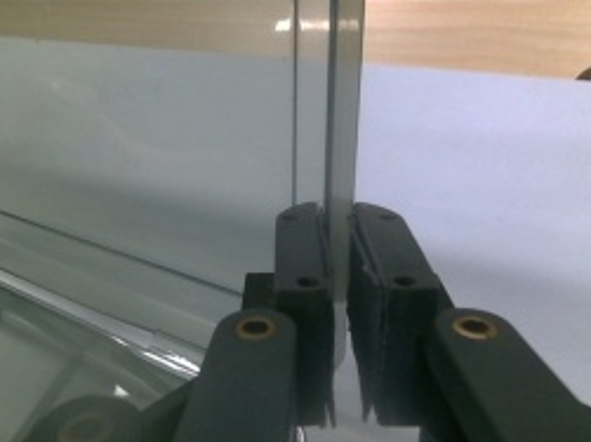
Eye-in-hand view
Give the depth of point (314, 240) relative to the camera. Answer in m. 0.091 meters
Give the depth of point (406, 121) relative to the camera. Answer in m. 0.207 meters
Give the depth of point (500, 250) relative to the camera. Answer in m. 0.163 meters
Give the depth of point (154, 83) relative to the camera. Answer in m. 0.150 meters
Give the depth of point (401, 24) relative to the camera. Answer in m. 0.288 meters
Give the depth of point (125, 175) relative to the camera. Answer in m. 0.169 meters
